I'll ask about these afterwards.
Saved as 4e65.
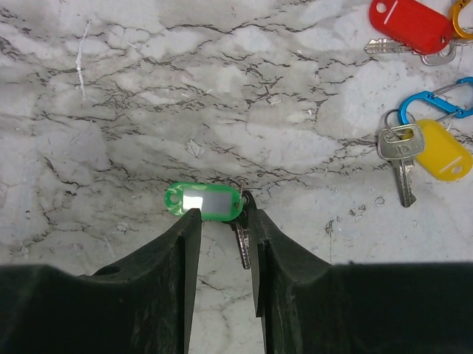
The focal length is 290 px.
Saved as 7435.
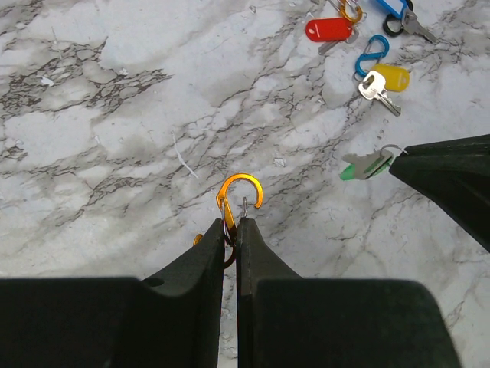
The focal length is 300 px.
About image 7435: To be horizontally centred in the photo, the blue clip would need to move left.
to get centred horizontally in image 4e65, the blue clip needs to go left.
